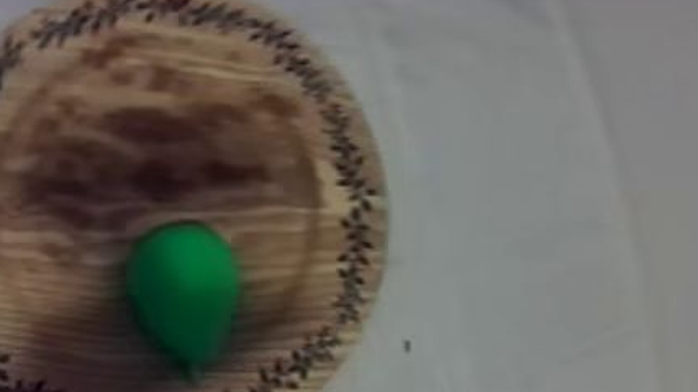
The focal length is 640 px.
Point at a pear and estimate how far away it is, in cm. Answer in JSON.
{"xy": [182, 294], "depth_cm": 32.6}
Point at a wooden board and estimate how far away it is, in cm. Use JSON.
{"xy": [43, 163], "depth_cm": 33.9}
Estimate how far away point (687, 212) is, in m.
0.50
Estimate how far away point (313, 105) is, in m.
0.41
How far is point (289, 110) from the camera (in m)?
0.40
